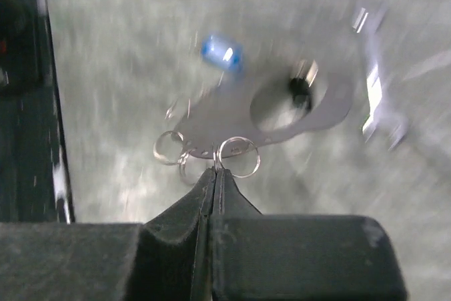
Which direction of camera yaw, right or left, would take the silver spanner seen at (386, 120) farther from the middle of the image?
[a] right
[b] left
b
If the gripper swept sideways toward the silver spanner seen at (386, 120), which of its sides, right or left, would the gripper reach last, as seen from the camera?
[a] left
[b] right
b
